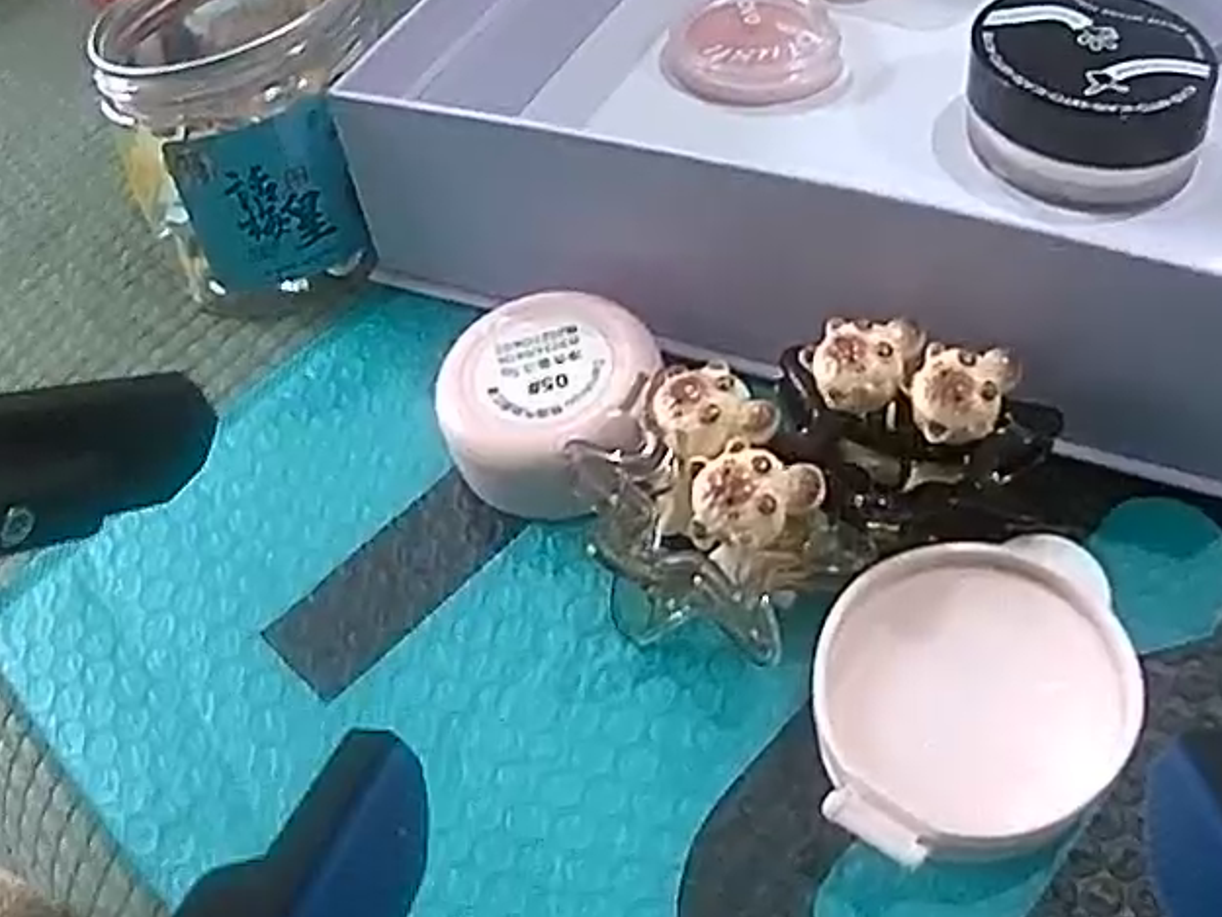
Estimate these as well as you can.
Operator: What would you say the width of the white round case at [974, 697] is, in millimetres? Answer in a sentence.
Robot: My estimate is 57 mm.
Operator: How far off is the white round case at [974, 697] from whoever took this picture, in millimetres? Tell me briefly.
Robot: Close to 200 mm.
